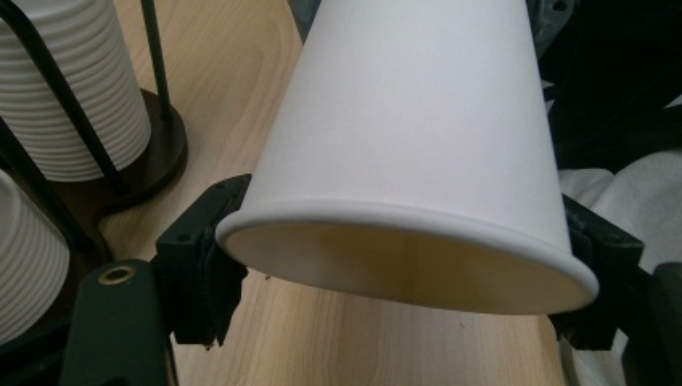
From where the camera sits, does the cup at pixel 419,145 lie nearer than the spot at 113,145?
yep
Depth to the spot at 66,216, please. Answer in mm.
159 millimeters
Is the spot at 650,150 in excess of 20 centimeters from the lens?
yep
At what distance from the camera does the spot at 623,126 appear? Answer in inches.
11.3 inches
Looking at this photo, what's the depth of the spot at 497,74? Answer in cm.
6.6 centimeters
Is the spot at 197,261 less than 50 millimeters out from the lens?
nope
